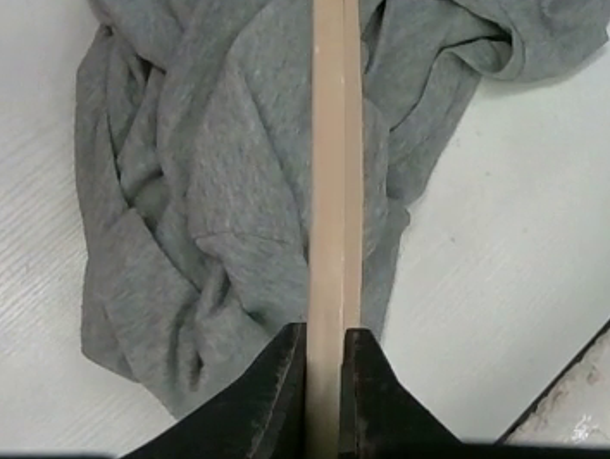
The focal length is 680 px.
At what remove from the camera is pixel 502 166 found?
0.422 meters

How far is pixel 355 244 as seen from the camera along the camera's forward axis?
0.133 metres

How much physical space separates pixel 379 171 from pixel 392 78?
6.1 cm

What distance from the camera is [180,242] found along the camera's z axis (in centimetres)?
33.3

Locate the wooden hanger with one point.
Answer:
(329, 99)

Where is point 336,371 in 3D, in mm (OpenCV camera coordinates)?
(6, 25, 116)

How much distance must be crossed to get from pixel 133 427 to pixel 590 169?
0.321 m

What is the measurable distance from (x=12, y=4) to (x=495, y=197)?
30.5cm

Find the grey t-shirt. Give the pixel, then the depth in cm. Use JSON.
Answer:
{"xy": [200, 133], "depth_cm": 33.7}

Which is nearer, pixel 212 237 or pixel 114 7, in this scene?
pixel 212 237

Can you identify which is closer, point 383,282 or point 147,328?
point 147,328

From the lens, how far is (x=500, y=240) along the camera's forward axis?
1.356 ft

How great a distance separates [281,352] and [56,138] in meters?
0.302

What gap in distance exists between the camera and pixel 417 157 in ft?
1.335

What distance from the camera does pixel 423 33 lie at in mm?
411

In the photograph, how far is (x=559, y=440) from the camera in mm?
396

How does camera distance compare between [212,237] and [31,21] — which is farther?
[31,21]

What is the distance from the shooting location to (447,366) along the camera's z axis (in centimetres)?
39.5

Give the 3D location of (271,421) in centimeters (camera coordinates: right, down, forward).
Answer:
(-0.5, 2.6, 9.2)
